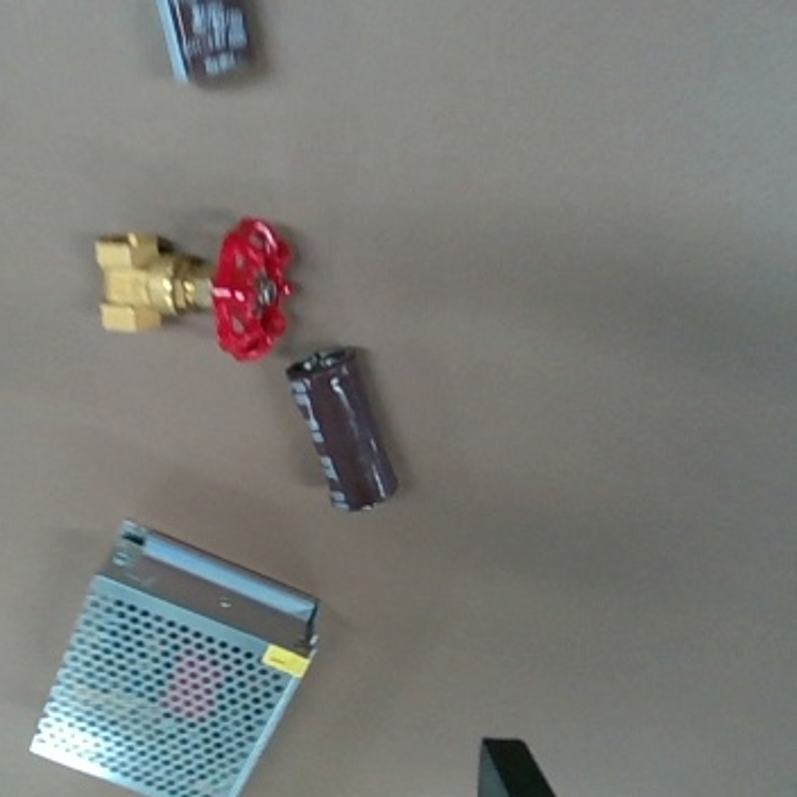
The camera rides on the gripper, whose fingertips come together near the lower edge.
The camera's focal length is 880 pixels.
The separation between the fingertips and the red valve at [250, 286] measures 0.192 metres.
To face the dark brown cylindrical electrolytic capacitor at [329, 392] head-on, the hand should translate 0.031 metres right and 0.070 metres up.
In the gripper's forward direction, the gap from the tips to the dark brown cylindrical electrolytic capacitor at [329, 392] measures 0.183 metres.
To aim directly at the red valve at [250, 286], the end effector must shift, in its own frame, up.
